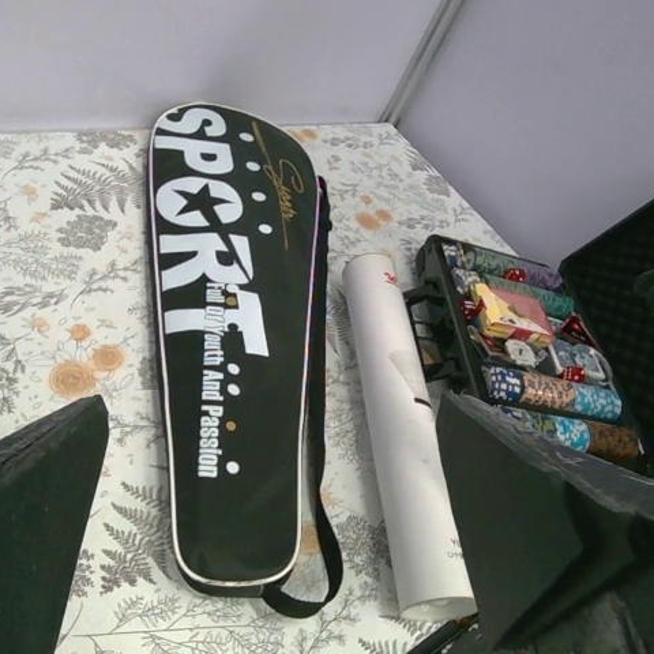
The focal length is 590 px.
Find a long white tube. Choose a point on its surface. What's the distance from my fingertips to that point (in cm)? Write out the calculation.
Where the fingertips would meet: at (272, 407), depth ≈ 14.9 cm
Long white tube: at (401, 450), depth ≈ 53.3 cm
Forward = object depth - fingertip depth = 53.3 - 14.9 = 38.4 cm
Right of the fingertips ≈ 11.2 cm
Down from the fingertips ≈ 8.8 cm
Distance = √(forward² + right² + down²) = √(38.4² + 11.2² + 8.8²) = 41.0 cm
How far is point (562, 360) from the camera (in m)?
0.691
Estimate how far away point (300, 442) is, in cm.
53.1
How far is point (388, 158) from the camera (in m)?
0.998
